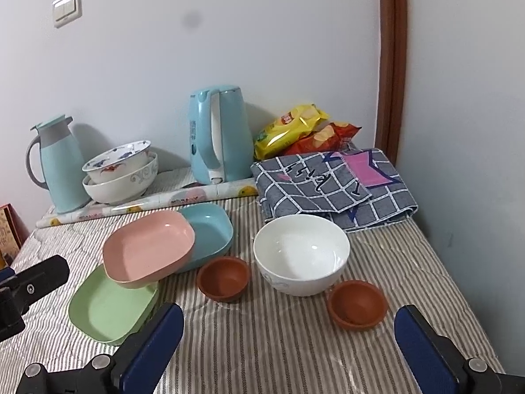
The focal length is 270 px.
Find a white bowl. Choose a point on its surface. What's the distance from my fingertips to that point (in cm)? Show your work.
Where the fingertips would meet: pixel (290, 305), depth ≈ 12.9 cm
White bowl: pixel (301, 253), depth ≈ 38.5 cm
Ahead = object depth - fingertip depth = 38.5 - 12.9 = 25.6 cm
Right of the fingertips ≈ 1.7 cm
Down from the fingertips ≈ -0.4 cm
Total distance = √(ahead² + right² + down²) = √(25.6² + 1.7² + (-0.4)²) = 25.7 cm
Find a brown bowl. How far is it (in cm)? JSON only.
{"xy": [222, 279], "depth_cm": 36.5}
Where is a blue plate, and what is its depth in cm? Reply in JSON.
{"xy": [212, 227], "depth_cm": 45.6}
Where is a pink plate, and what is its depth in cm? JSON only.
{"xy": [154, 245], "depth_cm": 38.5}
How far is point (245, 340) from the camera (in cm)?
30.2
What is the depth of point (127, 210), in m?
0.504
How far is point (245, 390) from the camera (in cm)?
25.5
